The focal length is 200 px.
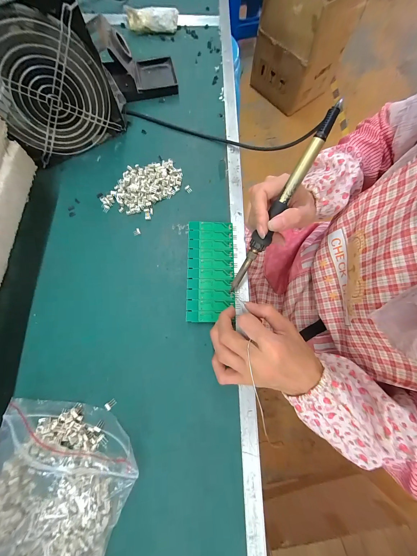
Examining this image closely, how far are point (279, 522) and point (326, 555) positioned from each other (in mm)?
203

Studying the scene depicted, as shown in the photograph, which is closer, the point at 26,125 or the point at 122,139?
the point at 26,125

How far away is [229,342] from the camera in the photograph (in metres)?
0.208

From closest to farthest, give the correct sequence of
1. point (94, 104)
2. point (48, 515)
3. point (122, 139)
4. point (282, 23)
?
point (48, 515) < point (94, 104) < point (122, 139) < point (282, 23)

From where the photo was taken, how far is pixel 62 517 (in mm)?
203

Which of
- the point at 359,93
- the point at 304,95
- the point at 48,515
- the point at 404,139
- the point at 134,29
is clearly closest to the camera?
the point at 48,515

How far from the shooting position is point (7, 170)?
222 mm

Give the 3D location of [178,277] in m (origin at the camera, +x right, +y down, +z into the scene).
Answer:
(-0.041, -0.001, 0.278)

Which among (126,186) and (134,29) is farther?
(134,29)

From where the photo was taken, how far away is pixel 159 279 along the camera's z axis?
281 millimetres

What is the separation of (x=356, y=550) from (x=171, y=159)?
99.6 centimetres

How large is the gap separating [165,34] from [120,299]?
0.518 m

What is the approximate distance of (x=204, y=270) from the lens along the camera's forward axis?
27.0 centimetres

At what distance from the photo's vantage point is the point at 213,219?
30.1cm

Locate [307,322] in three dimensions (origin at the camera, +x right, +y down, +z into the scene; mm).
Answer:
(179, 81, 367)

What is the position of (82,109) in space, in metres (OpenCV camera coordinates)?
(-0.173, -0.230, 0.278)

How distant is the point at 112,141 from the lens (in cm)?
33.2

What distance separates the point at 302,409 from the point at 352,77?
2.280m

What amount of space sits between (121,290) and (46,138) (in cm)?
23.6

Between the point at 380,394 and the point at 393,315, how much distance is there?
91 mm

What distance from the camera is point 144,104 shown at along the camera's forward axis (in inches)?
13.91

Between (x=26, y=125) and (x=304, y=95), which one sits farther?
(x=304, y=95)

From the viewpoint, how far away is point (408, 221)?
19.0cm
